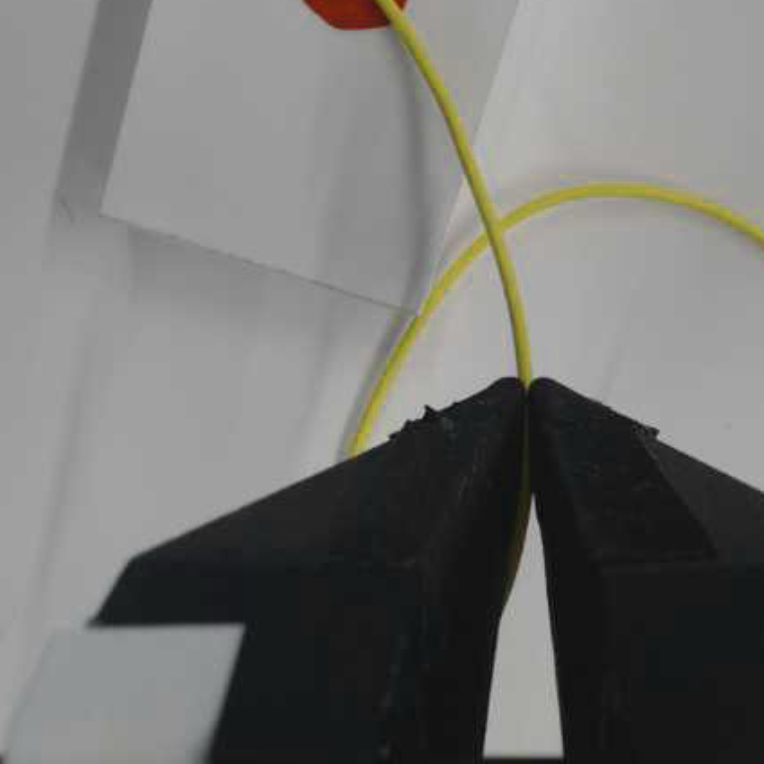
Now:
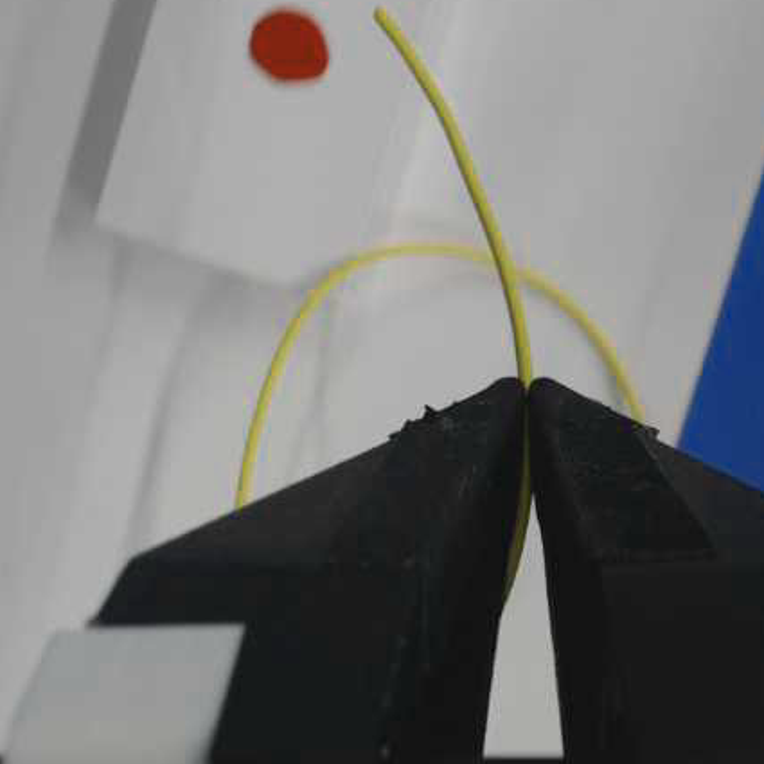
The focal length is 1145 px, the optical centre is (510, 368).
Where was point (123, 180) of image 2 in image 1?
[133, 158]
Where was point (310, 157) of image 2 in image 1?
[375, 126]
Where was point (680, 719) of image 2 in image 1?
on the gripper
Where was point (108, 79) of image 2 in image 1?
[114, 18]
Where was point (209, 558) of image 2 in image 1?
on the gripper
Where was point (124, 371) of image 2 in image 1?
[147, 388]
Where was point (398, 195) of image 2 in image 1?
[486, 165]
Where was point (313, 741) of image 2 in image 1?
on the gripper
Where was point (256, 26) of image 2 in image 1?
out of view
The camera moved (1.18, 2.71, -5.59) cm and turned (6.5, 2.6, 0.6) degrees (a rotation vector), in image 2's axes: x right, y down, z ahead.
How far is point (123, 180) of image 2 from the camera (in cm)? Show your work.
Same point in image 1: (133, 158)
Lens distortion: small
Without the rotation = (133, 158) rotated by (-6.5, -2.6, -0.6) degrees = (79, 292)
Parallax in y = 292 - 180 = 112 px
Pixels from centre = 292 - 368 = -76 px
Depth = (focal length * move down - pixels from centre * move ahead) / parallax = (1145 * 2.71 - (-76) * (-5.59)) / 112 = (3102.95 - 424.84) / 112 = 2678.11 / 112 = 23.9 cm
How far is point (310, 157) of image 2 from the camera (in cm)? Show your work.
Same point in image 1: (375, 126)
Lens distortion: small
Without the rotation = (375, 126) rotated by (-6.5, -2.6, -0.6) degrees = (323, 260)
Parallax in y = 260 - 157 = 103 px
Pixels from centre = 260 - 368 = -108 px
Depth = (focal length * move down - pixels from centre * move ahead) / parallax = (1145 * 2.71 - (-108) * (-5.59)) / 103 = (3102.95 - 603.72) / 103 = 2499.23 / 103 = 24.3 cm
